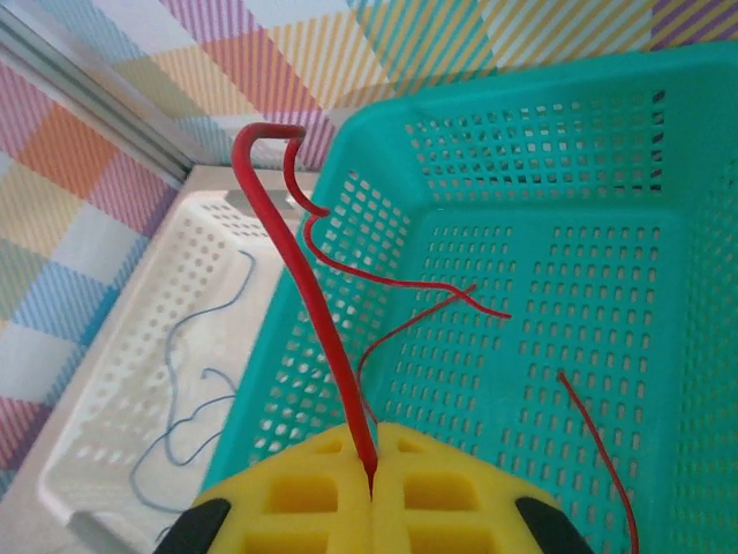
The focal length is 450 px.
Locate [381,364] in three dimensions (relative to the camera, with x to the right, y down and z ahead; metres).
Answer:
(0.014, 0.066, 0.353)

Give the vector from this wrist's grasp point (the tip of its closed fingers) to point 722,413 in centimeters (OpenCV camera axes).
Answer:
(15.1, 2.2, 9.7)

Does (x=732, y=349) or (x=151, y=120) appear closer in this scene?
(x=732, y=349)

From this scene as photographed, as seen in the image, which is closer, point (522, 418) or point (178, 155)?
point (522, 418)

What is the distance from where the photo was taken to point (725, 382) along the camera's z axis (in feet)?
0.626

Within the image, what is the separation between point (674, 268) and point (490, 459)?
168 millimetres

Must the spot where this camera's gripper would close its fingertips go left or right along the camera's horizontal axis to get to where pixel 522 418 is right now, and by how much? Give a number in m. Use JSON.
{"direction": "right", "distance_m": 0.102}

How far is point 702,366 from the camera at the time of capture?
8.67 inches

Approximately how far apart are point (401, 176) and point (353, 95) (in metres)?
0.083

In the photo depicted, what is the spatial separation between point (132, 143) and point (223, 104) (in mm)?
218

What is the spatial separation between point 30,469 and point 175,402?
241mm

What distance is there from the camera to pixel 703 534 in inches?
7.45

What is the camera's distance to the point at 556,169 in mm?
315

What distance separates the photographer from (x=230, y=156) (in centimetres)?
60.7

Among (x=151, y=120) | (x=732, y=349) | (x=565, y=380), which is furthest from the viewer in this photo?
(x=151, y=120)

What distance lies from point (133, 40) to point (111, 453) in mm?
395

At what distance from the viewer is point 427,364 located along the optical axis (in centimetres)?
33.8

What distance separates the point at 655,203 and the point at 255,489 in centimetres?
32.7

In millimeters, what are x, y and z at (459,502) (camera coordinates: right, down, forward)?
(15, 36, 72)

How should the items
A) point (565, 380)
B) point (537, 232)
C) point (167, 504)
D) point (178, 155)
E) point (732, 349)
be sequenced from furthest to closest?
point (178, 155) → point (167, 504) → point (537, 232) → point (565, 380) → point (732, 349)

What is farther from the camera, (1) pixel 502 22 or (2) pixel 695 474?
(1) pixel 502 22

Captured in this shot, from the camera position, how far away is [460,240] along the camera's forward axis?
0.371m

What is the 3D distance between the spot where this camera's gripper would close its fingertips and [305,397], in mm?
226

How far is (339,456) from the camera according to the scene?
0.077m

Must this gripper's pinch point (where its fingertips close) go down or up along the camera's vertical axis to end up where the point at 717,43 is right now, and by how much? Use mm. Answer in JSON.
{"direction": "up", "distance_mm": 152}

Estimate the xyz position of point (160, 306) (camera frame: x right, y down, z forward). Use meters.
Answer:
(-0.200, 0.027, 0.445)

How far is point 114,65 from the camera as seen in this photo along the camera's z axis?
1.637ft
